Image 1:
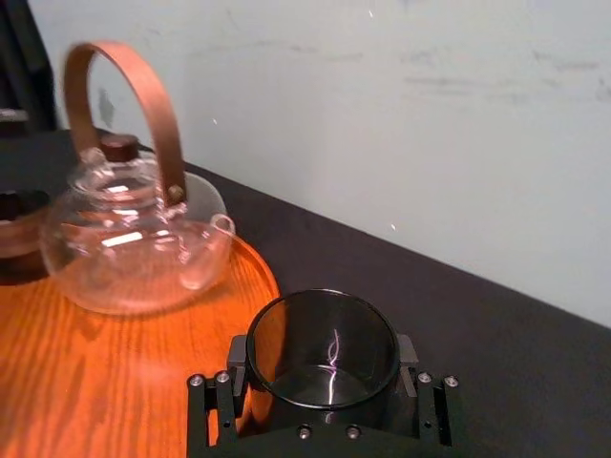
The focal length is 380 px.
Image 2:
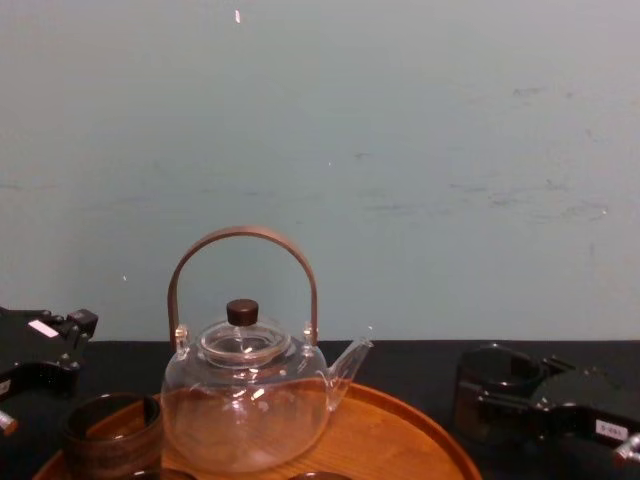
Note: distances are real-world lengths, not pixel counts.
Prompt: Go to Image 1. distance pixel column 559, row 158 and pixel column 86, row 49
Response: Approximately 349 mm

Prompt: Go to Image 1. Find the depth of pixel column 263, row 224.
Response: Approximately 432 mm

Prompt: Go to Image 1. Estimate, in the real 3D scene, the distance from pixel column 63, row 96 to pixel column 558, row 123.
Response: Approximately 375 mm

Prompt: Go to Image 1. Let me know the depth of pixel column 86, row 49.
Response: Approximately 250 mm

